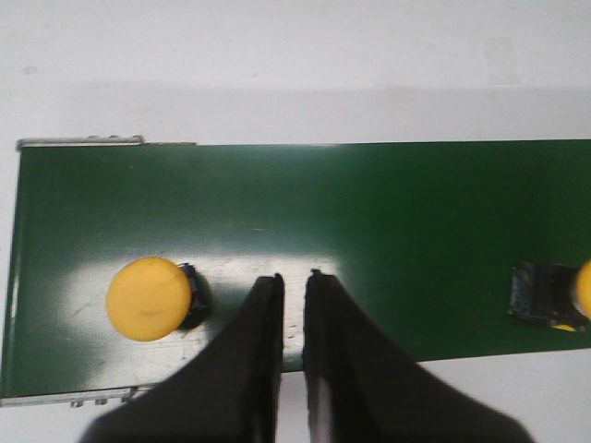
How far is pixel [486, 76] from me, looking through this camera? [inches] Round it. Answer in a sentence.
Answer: Relative to the camera, pixel [486, 76] sits at a depth of 16 in.
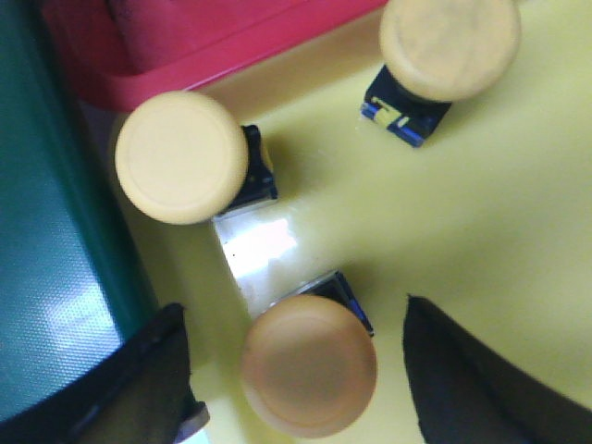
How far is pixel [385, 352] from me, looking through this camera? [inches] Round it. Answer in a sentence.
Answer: Relative to the camera, pixel [385, 352] sits at a depth of 8 in.
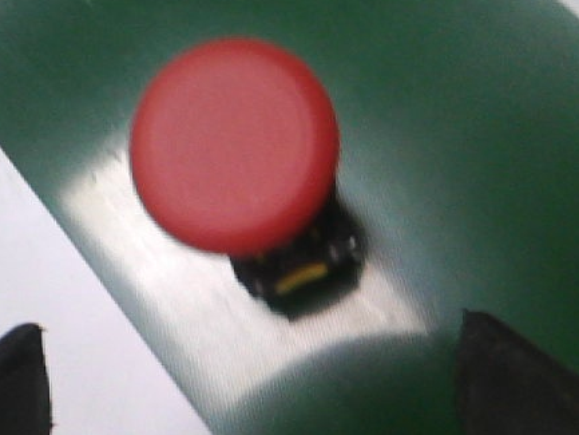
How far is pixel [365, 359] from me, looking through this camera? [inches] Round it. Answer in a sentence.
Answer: Relative to the camera, pixel [365, 359] sits at a depth of 7 in.
